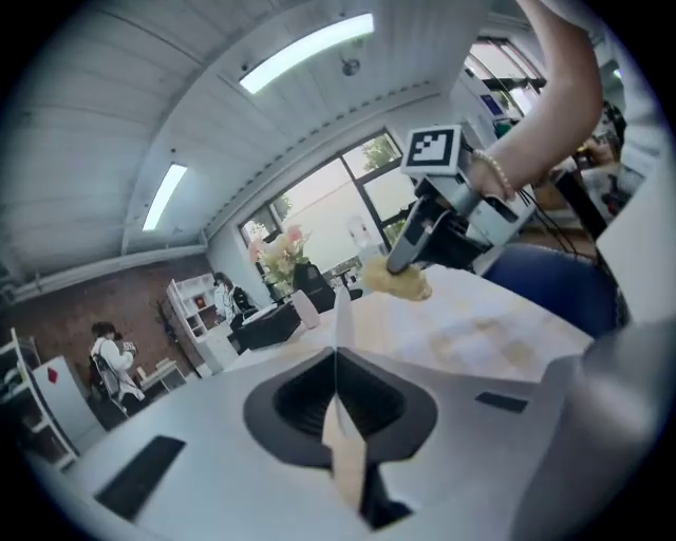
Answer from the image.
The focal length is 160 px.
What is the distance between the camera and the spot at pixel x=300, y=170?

Close to 238 centimetres.

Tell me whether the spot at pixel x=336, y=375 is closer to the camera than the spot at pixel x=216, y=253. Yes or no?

Yes

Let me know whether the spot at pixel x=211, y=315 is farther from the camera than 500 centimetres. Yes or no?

No

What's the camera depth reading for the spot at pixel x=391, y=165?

221 centimetres from the camera.

